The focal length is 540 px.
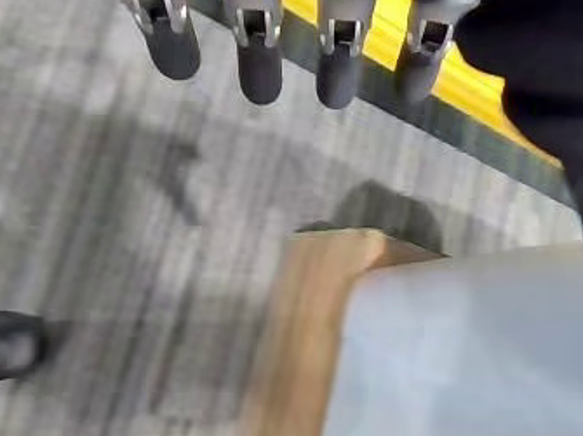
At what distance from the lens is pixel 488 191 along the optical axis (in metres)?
0.818

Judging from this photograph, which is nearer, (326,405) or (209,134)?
(326,405)

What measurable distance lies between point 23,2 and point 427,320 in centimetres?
49.3

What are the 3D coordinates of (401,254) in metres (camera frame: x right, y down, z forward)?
(0.102, 0.034, 0.497)

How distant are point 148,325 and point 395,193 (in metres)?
0.363

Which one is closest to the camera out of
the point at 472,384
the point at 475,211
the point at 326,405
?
the point at 472,384

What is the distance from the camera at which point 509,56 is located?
6.3 centimetres

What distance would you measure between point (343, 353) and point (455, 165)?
410mm

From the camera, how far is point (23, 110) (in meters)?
0.555

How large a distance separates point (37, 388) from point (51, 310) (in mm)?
76

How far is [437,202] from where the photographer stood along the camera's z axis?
771 millimetres

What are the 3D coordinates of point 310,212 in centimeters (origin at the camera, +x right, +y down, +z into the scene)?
(2.4, -0.6, 68.0)

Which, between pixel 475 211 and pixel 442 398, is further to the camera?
pixel 475 211

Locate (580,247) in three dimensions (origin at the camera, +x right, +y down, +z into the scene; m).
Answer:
(0.171, 0.018, 0.312)

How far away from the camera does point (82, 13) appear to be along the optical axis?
0.583m

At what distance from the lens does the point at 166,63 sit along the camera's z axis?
0.164 m

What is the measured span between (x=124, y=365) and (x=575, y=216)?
0.764m

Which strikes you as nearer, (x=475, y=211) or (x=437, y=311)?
(x=437, y=311)

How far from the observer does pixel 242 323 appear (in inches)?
24.90

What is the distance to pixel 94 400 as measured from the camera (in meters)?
0.561

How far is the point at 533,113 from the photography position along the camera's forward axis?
66 mm

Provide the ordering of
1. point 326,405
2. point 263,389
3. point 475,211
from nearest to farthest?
point 326,405, point 263,389, point 475,211

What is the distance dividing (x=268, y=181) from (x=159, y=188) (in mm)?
130
